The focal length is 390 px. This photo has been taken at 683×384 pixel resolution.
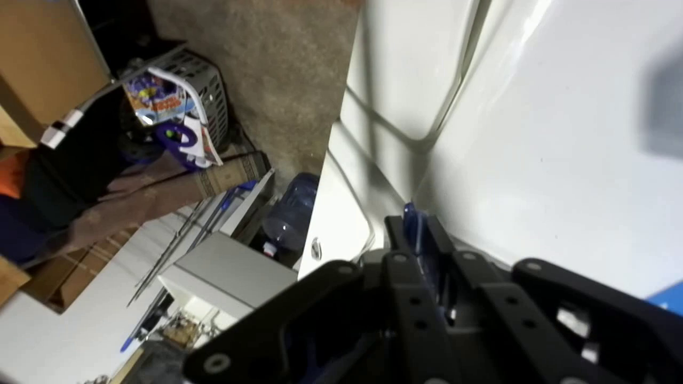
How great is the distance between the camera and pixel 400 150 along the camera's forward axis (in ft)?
1.348

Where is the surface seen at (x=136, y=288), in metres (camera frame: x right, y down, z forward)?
(-1.126, 0.510, 2.123)

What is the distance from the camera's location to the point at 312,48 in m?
1.432

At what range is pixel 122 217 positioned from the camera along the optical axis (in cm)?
194.7

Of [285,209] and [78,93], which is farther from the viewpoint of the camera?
[285,209]

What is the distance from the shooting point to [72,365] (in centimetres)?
192.8

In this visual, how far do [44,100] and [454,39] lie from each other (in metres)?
1.502

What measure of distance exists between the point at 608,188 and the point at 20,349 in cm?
254.5

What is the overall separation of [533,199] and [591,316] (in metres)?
0.260

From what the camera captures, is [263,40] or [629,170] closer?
[629,170]

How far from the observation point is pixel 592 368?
0.242 ft

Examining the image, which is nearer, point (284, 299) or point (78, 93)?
point (284, 299)

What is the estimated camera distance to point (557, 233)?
0.357 meters

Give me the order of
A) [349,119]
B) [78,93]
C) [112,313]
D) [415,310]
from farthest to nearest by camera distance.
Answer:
[112,313] → [78,93] → [349,119] → [415,310]

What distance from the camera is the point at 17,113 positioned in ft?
4.043

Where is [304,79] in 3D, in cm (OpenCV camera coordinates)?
(-16.1, -46.4, 157.2)

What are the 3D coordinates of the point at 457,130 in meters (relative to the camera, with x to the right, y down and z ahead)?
(0.097, -0.055, 0.337)

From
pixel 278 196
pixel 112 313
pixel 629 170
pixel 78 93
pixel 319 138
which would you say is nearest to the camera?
pixel 629 170

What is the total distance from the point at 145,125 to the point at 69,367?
49.37 inches

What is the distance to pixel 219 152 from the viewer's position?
6.559 ft

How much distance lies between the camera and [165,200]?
2039 mm

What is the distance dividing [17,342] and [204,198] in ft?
3.710

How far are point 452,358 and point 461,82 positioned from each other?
10.51 inches
